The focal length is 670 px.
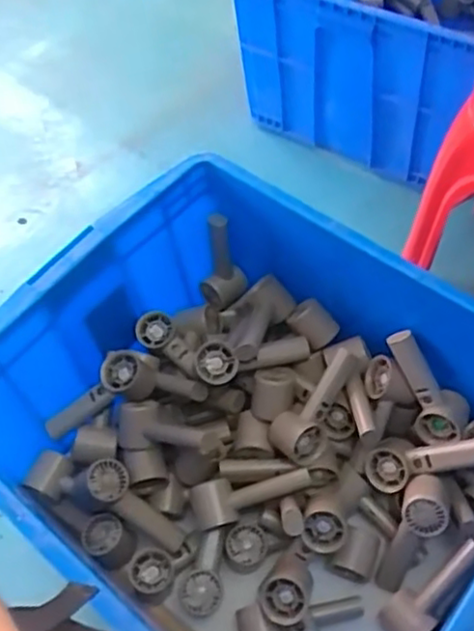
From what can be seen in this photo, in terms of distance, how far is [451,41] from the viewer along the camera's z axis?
966 mm

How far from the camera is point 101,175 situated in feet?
4.30

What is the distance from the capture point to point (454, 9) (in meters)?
1.37

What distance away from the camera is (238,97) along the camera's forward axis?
1.42m

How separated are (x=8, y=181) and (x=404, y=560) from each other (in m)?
1.00

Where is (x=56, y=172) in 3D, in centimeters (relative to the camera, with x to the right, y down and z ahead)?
(-35.4, -28.2, 133.8)

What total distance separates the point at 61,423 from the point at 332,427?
14.21 inches

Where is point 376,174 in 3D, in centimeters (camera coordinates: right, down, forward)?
(25.6, -26.0, 122.7)

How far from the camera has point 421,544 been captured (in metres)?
0.84

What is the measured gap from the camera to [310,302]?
915 mm

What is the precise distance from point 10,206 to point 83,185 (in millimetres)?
145

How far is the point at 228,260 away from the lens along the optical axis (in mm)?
1004

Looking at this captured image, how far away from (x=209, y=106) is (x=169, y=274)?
674 millimetres

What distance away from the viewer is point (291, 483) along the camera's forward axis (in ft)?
2.75

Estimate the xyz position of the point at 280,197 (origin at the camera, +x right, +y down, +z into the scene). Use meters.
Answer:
(0.055, -0.148, 0.843)

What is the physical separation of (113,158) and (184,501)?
0.72 m

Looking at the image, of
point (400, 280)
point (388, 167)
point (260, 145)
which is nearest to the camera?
point (400, 280)

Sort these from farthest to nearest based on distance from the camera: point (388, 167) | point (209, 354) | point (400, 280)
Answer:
1. point (388, 167)
2. point (209, 354)
3. point (400, 280)

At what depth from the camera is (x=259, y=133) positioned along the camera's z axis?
4.464 ft

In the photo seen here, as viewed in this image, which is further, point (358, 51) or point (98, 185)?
point (98, 185)

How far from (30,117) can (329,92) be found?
607 millimetres

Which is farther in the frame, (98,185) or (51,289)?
(98,185)

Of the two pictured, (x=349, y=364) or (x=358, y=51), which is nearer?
(x=349, y=364)
